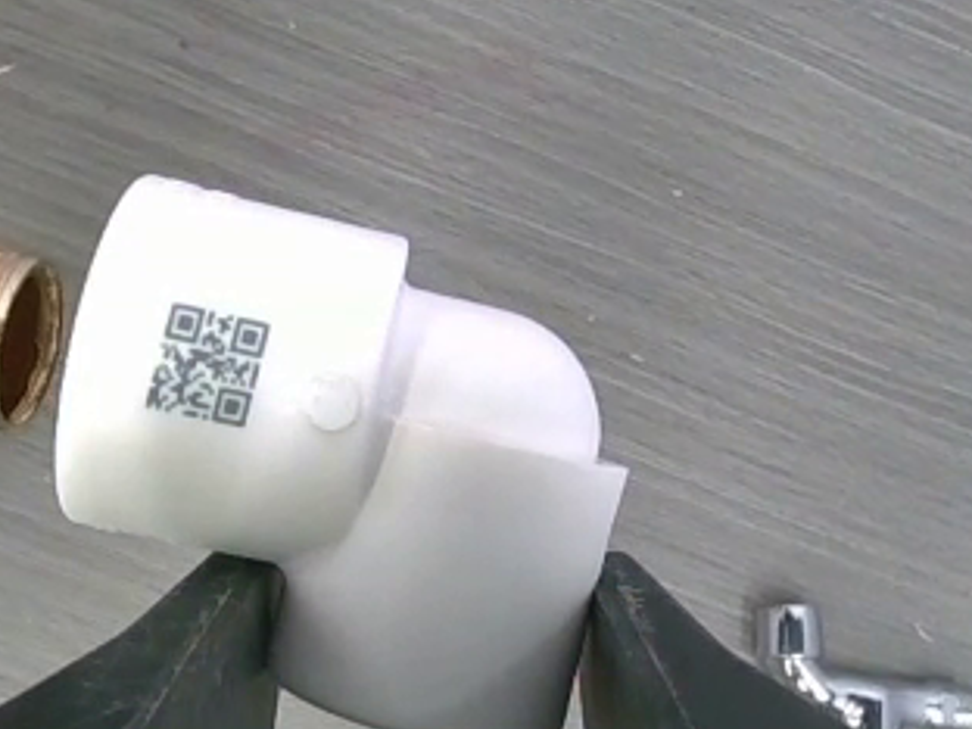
Is the white fitting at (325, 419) wider than 3.9 cm in width? Answer: Yep
Would the white fitting need to be nudged right or left to be horizontally centred in the image? Answer: Right
